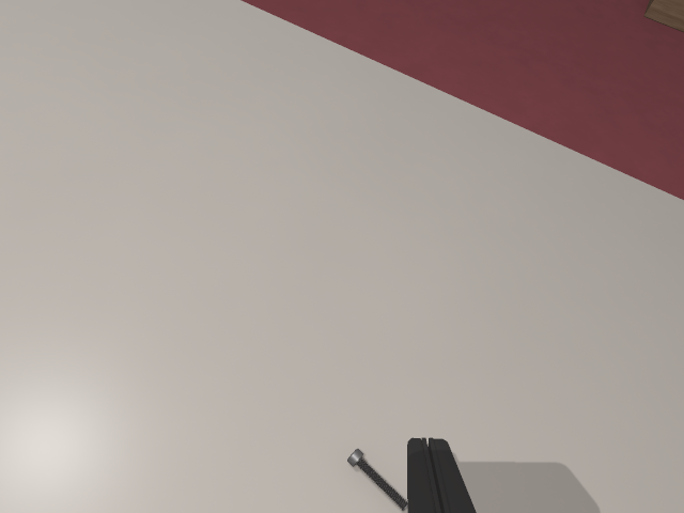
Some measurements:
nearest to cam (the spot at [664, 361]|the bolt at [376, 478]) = bolt at [376, 478]
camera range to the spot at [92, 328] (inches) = 8.6
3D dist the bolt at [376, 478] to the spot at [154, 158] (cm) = 18.9
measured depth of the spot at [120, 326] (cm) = 22.2
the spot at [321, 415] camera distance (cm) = 21.3
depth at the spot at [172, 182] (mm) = 270
